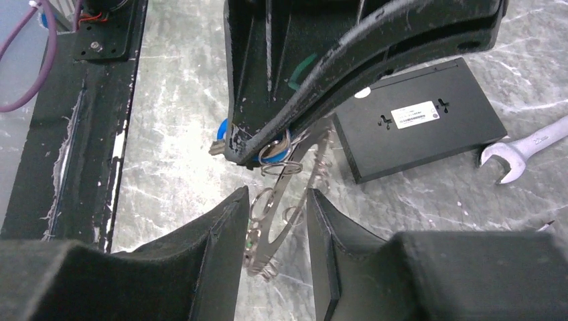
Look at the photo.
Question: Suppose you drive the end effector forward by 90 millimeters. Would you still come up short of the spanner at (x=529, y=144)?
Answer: yes

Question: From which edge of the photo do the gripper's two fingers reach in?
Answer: They reach in from the bottom edge.

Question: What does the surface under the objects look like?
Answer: Pale grey, speckled and stained

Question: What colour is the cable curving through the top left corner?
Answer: The cable is purple.

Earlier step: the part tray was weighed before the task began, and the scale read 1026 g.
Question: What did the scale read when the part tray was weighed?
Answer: The scale read 1026 g.

